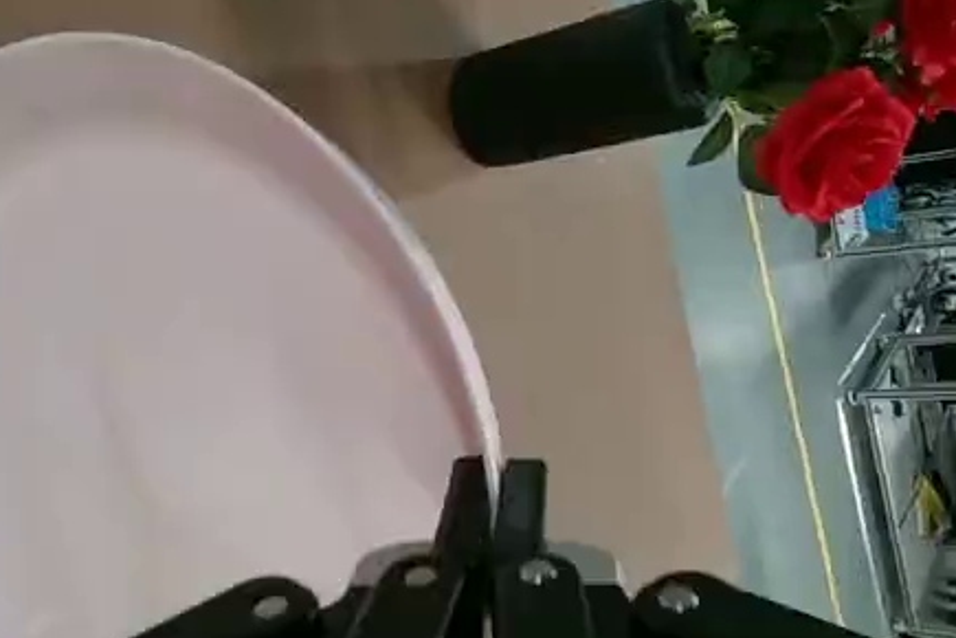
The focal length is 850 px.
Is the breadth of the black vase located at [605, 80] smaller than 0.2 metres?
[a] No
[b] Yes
b
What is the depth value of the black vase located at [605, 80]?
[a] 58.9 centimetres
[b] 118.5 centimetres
a
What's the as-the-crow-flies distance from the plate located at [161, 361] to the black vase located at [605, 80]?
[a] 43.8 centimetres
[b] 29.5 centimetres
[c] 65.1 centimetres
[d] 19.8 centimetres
a
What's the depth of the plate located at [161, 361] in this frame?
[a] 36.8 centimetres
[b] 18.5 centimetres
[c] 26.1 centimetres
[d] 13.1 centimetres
b
